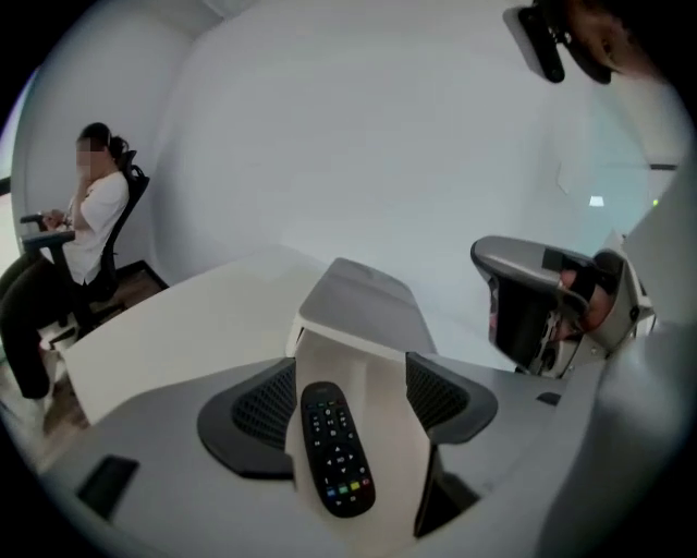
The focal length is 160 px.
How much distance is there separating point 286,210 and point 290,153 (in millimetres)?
197

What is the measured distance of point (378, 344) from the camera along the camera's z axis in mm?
175

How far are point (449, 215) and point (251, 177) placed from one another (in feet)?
2.27

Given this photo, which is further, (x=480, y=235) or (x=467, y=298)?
(x=467, y=298)

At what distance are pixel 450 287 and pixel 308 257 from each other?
495 millimetres

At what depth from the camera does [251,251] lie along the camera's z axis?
604 millimetres

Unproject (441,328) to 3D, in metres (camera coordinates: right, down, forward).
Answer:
(0.321, 0.178, 0.519)

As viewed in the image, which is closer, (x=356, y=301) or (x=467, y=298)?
(x=356, y=301)

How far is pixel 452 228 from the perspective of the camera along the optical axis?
44.7 centimetres

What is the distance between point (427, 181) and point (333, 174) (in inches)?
11.09

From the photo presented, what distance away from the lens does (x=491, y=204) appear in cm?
39.3

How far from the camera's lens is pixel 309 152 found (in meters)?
0.44

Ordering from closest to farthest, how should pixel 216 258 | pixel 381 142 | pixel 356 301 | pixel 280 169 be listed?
pixel 356 301
pixel 381 142
pixel 280 169
pixel 216 258

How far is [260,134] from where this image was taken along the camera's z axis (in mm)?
435

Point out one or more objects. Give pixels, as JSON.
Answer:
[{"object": "slim black remote control", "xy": [334, 447]}]

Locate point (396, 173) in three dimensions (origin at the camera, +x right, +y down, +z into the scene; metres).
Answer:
(0.138, -0.305, 0.425)

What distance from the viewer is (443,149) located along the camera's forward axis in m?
0.37

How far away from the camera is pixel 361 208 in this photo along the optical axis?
1.575 ft
